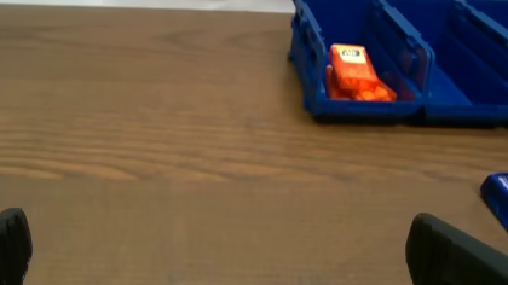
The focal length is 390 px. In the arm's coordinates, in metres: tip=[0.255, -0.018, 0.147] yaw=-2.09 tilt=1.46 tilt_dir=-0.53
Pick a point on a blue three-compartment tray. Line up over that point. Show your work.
Blue three-compartment tray: pixel (480, 59)
Where the gripper would land: below the image
Gap right in the image ≈ 0.273 m
Gap up in the image ≈ 0.318 m
Image right, in the arm's axes = (cos(yaw), sin(yaw)) = (cos(-2.09), sin(-2.09)) = (-0.496, -0.868)
Image up, in the arm's axes = (-sin(yaw), cos(yaw)) = (0.868, -0.496)
Move = gap right · image right + gap up · image up = 0.273 · (-0.496, -0.868) + 0.318 · (0.868, -0.496) = (0.141, -0.395) m
Target = tip + move = (0.255, -0.018) + (0.141, -0.395) = (0.396, -0.413) m
Length of the move = √(0.141² + (-0.395)²) = 0.419 m
Lined up already (within 0.02 m)? 0.419 ≥ 0.02, so no
